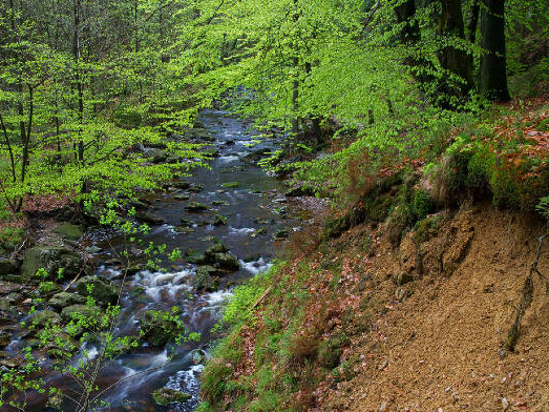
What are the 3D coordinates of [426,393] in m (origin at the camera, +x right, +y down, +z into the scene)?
(1.61, 1.99, 4.41)

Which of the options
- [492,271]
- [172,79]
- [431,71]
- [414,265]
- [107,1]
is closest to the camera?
[492,271]

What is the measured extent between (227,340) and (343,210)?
3.70 m

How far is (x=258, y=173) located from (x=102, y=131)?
972 cm

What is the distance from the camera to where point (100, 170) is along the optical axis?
1446 centimetres

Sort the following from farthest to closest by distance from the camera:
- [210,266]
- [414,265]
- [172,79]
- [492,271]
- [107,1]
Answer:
1. [107,1]
2. [172,79]
3. [210,266]
4. [414,265]
5. [492,271]

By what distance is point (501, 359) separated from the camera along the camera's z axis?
13.5 feet

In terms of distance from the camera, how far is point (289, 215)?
1690 cm

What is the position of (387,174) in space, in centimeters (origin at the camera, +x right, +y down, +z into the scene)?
(215, -59, 789)

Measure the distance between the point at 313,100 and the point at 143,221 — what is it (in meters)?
10.6

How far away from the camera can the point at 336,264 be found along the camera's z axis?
7853 mm

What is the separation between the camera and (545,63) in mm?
12241

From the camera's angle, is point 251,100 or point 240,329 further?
point 251,100

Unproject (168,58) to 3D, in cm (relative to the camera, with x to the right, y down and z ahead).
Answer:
(-743, -1032, 2837)

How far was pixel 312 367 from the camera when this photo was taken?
599 cm

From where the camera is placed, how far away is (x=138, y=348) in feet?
32.9

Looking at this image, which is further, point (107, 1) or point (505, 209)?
point (107, 1)

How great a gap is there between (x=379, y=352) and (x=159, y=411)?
518 centimetres

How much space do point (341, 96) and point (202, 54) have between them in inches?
135

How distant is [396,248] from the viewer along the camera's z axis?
22.1ft

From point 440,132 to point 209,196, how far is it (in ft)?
47.5

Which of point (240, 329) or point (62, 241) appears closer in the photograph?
point (240, 329)

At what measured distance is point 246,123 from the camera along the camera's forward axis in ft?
105
